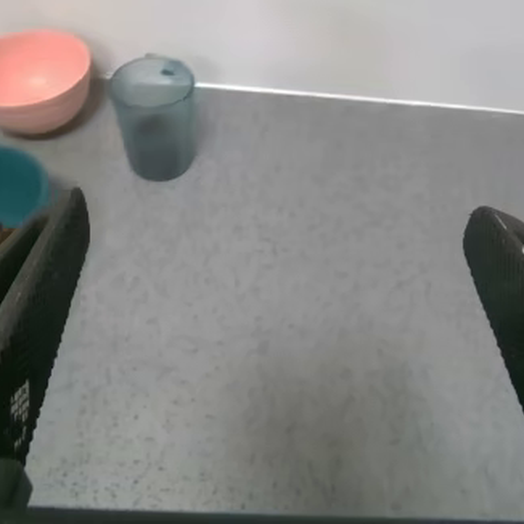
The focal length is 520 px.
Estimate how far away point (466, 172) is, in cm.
60.3
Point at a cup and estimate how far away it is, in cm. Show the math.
Position in the image: (155, 81)
Edges: (151, 55), (154, 180)
Apparent span = sqrt((154 - 151)^2 + (180 - 55)^2) = 125 px
Real span ≈ 13.2 cm
Depth = focal length * real span / apparent span = 520 * 13.2 / 125 = 54.9 cm
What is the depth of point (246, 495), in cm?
38.4
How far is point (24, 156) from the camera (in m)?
0.486
